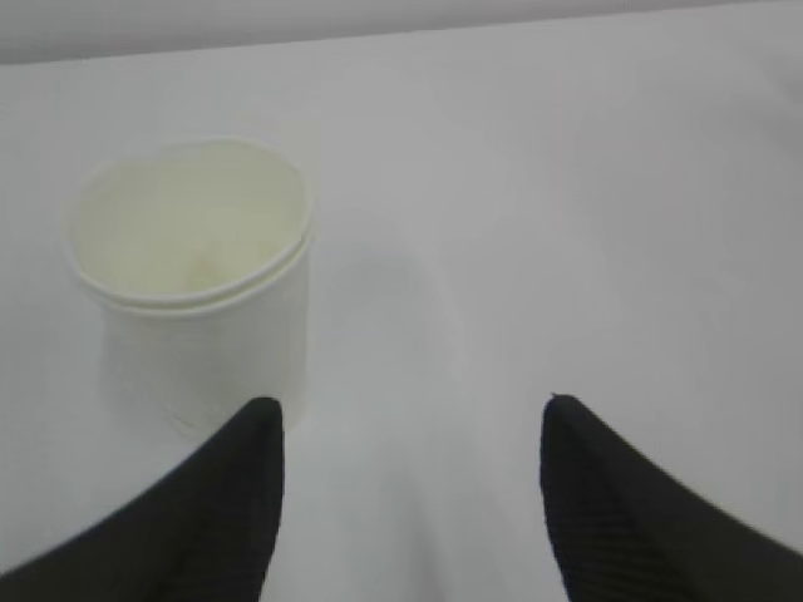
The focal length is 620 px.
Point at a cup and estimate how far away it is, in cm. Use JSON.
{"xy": [188, 237], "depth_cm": 20.4}
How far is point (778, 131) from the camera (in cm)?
38.8
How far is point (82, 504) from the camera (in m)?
0.197
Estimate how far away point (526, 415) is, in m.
0.228
